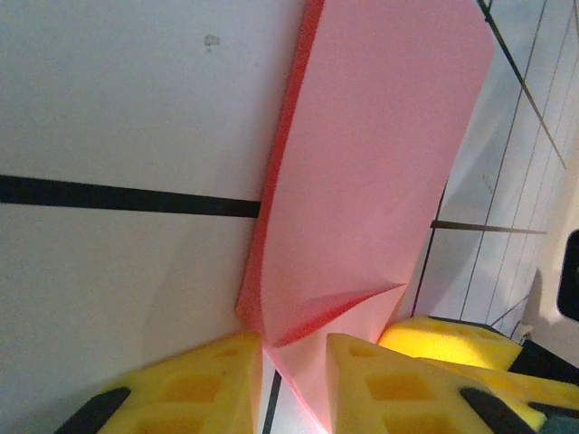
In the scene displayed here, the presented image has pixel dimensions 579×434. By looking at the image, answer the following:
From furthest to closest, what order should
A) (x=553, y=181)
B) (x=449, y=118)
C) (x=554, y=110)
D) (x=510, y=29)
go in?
1. (x=553, y=181)
2. (x=554, y=110)
3. (x=510, y=29)
4. (x=449, y=118)

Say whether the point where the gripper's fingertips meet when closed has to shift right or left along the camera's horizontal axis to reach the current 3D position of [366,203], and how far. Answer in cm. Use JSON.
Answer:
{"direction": "right", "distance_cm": 2.5}

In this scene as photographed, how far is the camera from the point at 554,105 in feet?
1.12

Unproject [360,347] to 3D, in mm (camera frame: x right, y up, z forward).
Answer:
(17, -29, 81)

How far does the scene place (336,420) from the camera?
7.2cm

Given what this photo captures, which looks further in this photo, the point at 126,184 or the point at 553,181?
the point at 553,181

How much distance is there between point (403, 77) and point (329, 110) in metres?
0.04

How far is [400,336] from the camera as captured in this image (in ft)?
0.49

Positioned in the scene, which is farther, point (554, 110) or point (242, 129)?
point (554, 110)

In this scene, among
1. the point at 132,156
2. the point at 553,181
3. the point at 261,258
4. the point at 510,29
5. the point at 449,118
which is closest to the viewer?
the point at 132,156

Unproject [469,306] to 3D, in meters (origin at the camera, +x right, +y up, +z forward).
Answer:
(0.138, -0.067, 0.272)

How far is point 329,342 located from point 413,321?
0.307 feet

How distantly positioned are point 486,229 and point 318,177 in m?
0.21

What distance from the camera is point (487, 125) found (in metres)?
0.20

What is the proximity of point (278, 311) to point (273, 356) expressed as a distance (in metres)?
0.01

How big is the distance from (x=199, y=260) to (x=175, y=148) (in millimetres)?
24

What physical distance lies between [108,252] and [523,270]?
0.51 m

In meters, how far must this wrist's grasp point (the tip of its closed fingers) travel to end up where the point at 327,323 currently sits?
0.03

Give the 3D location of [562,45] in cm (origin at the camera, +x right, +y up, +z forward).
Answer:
(23.5, 14.9, 30.4)

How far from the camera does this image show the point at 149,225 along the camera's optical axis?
2.63 inches

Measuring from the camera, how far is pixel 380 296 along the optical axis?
141mm

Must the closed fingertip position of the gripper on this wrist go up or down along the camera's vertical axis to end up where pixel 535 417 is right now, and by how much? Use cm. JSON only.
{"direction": "down", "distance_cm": 2.3}

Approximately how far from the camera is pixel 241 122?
7.7 cm

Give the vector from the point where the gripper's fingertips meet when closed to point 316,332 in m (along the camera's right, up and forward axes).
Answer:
(0.007, -0.001, 0.017)

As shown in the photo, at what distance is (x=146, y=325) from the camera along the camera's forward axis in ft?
0.23

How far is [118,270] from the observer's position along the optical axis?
6.4cm

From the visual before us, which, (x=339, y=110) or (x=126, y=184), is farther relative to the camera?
(x=339, y=110)
